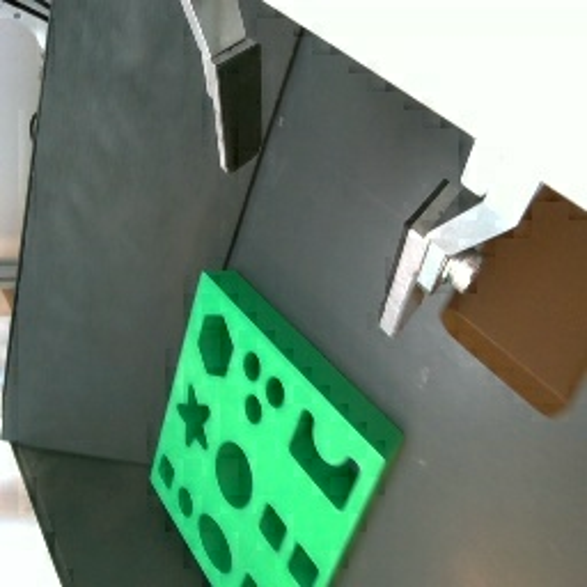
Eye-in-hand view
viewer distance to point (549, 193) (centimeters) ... 19
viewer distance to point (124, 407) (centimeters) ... 47
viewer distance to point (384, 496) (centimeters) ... 33
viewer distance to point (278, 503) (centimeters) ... 34
